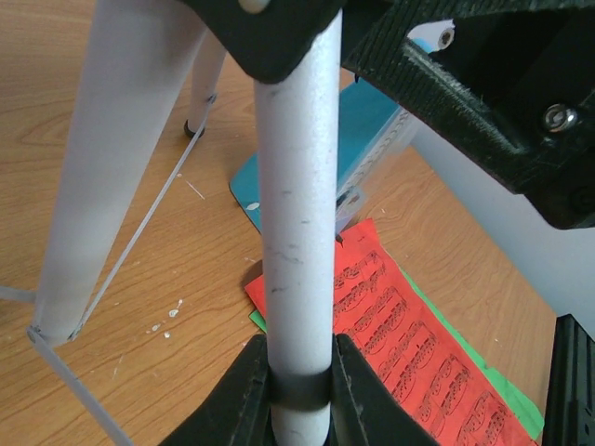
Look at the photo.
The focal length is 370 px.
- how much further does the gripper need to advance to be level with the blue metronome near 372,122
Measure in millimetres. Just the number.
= 201
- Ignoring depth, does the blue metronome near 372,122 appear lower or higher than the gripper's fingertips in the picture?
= higher
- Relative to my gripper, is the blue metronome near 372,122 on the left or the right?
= right
